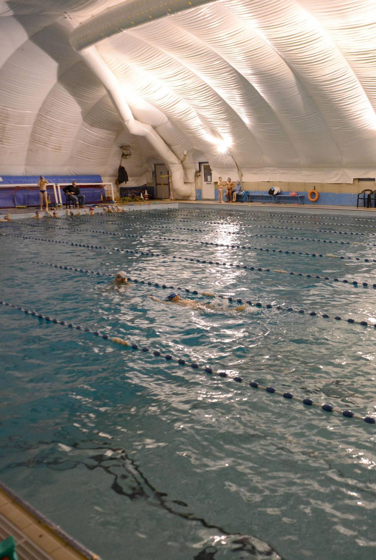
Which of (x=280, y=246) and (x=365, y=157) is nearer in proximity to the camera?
(x=280, y=246)

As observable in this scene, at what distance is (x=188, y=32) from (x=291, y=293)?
1241 cm

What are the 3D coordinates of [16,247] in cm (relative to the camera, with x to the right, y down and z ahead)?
(-423, -80, 1210)

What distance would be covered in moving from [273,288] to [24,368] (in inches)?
160

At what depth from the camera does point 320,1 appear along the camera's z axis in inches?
488

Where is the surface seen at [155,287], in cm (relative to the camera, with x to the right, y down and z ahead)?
(-51, 12, 774)

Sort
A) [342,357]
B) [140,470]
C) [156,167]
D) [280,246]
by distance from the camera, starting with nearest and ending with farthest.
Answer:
[140,470] → [342,357] → [280,246] → [156,167]

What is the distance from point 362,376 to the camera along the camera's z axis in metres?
4.26

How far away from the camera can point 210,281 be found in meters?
8.02

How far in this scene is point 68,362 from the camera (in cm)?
480

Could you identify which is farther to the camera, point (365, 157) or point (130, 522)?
point (365, 157)

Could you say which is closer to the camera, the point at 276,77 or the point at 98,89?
the point at 276,77

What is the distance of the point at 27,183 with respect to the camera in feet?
77.6

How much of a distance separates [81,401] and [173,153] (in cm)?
2343

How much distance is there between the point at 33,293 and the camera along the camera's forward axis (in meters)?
7.58

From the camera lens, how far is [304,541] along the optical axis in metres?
2.41

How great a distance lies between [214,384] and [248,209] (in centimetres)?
1817

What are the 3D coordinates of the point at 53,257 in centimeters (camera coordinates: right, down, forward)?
(-289, -48, 1055)

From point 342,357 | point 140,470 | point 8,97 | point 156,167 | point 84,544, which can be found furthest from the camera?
point 156,167

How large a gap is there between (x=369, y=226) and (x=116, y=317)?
10.2 meters

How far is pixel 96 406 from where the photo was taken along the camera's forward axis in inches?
152

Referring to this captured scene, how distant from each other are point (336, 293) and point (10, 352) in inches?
176

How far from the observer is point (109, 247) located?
11.8m
